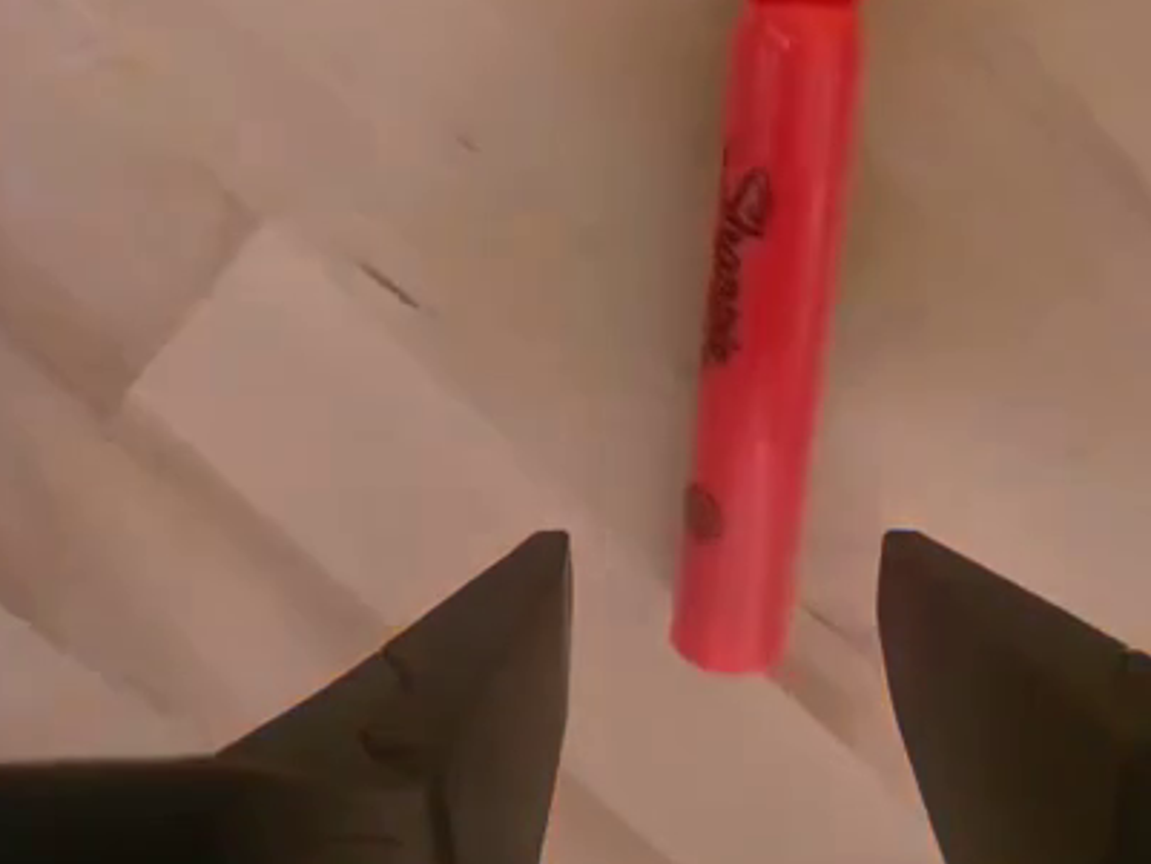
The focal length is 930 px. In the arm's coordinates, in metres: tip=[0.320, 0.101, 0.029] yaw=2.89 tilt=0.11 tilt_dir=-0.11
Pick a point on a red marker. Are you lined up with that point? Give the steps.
Red marker: pixel (782, 354)
Where the gripper would land: (737, 481)
Offset right in the image: about 0.005 m
Offset up in the image: about 0.019 m
Image right, in the arm's axes = (cos(yaw), sin(yaw)) = (cos(2.89), sin(2.89)) = (-0.969, 0.249)
Image up, in the arm's axes = (-sin(yaw), cos(yaw)) = (-0.249, -0.969)
Move = offset right * image right + offset up * image up = 0.005 * (-0.969, 0.249) + 0.019 * (-0.249, -0.969) = (-0.010, -0.017) m
Goal = tip + move = (0.320, 0.101) + (-0.010, -0.017) = (0.310, 0.084) m
Length of the move = sqrt((-0.010)^2 + (-0.017)^2) = 0.01972 m
Lined up (within 0.02 m)? 0.01972 < 0.02, so yes
